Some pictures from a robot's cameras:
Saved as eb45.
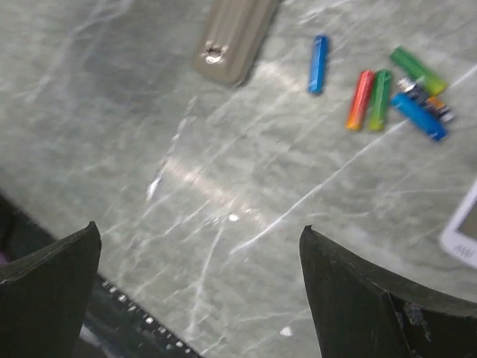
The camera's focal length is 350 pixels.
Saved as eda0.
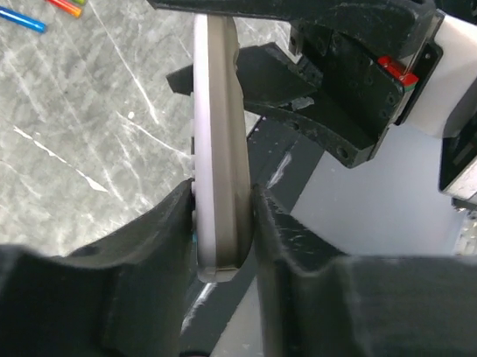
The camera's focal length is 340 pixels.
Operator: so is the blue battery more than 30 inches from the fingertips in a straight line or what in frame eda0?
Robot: No.
